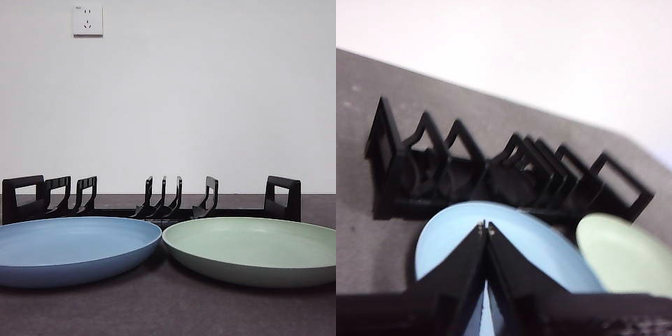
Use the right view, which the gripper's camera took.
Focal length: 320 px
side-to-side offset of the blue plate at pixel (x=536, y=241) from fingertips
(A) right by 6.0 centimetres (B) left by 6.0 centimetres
(A)
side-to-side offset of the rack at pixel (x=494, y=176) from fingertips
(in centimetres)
right by 1.2 centimetres
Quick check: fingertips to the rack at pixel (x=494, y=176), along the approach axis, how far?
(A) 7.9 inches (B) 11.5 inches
(B)
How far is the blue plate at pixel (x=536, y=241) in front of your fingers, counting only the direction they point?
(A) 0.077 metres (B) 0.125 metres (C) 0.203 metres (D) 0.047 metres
(C)
